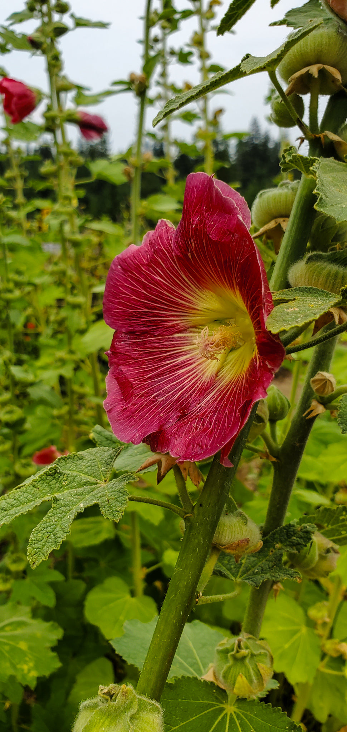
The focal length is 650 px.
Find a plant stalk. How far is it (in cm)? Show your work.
Pixel: (190, 569)
Opposite edges: (148, 695), (255, 405)
Size in the image = sqrt((255 - 148)**2 + (695 - 405)**2) = 309 px
Actual size ~ 9.4 cm
Depth = focal length * actual size / size in the image = 650 * 9.4 / 309 = 19.8 cm
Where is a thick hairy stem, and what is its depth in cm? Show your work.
Pixel: (287, 476)
Opposite edges: (247, 632), (326, 326)
Size in the image = sqrt((326 - 247)**2 + (632 - 326)**2) = 316 px
Actual size ~ 12.6 cm
Depth = focal length * actual size / size in the image = 650 * 12.6 / 316 = 25.9 cm
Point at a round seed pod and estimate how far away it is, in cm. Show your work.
Pixel: (243, 665)
Opposite edges: (235, 636), (250, 697)
Size in the image = sqrt((250 - 235)**2 + (697 - 636)**2) = 63 px
Actual size ~ 2.3 cm
Depth = focal length * actual size / size in the image = 650 * 2.3 / 63 = 23.7 cm
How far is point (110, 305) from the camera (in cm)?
23.4
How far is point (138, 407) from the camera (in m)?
0.22
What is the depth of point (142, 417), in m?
0.22
